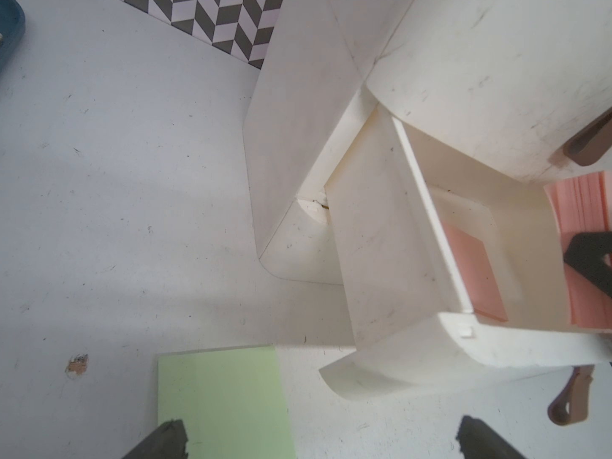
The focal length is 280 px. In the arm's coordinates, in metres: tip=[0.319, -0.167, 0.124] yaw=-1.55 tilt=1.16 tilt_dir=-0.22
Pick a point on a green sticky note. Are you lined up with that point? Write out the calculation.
Green sticky note: pixel (222, 415)
Going straight down, the gripper lands at: (222, 449)
Error right in the image ≈ -0.003 m
Error up in the image ≈ 0.017 m
Image right, in the arm's axes = (cos(yaw), sin(yaw)) = (cos(-1.55), sin(-1.55)) = (0.021, -1.000)
Image up, in the arm's axes = (-sin(yaw), cos(yaw)) = (1.000, 0.021)
Move = error right · image right + error up · image up = -0.003 · (0.021, -1.000) + 0.017 · (1.000, 0.021) = (0.017, 0.003) m
New position = tip + move = (0.319, -0.167) + (0.017, 0.003) = (0.336, -0.164) m
Length of the move = √(0.017² + 0.003²) = 0.017 m
Lined up (within 0.02 m)? 0.017 < 0.02, so yes
